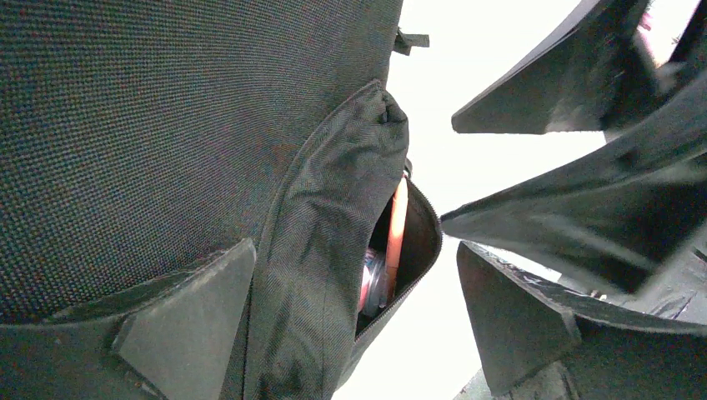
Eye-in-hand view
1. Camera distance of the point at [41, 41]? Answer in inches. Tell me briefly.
Seen from the camera, the point at [41, 41] lies at a depth of 3.1 inches.
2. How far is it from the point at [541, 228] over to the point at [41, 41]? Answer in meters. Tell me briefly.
distance from the point at [541, 228] to the point at [41, 41] is roughly 0.160 meters
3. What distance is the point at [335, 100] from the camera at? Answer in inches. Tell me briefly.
The point at [335, 100] has a depth from the camera of 8.1 inches.
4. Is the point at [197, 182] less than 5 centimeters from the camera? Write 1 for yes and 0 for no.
0
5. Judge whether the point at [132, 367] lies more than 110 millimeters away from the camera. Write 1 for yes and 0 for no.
0
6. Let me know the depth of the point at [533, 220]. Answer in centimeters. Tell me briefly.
Measured from the camera, the point at [533, 220] is 13.6 centimeters away.
